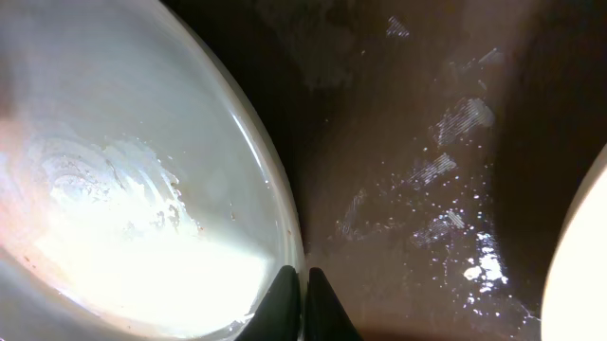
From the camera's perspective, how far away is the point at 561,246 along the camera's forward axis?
0.069 metres

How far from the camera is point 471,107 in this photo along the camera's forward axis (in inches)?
2.98

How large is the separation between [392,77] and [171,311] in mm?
127

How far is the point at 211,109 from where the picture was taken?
89 millimetres

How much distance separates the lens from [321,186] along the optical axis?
0.095m

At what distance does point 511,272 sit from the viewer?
92 mm

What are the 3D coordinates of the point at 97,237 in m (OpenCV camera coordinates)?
(-0.082, 0.028, 0.123)

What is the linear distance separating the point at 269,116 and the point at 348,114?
0.074ft

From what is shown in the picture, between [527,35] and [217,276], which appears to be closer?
[527,35]

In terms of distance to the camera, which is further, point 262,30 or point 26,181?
point 26,181

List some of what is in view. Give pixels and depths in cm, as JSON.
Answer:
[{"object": "tray floor", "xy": [416, 162], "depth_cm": 8.5}]

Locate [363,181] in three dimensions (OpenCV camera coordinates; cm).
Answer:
(1.9, 0.4, 9.1)

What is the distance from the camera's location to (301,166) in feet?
0.308

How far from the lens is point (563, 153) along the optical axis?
0.075 meters

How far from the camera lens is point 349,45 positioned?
0.076m

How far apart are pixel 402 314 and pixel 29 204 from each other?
15.2cm

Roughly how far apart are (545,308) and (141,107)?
0.127 metres

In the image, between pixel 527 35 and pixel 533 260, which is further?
pixel 533 260
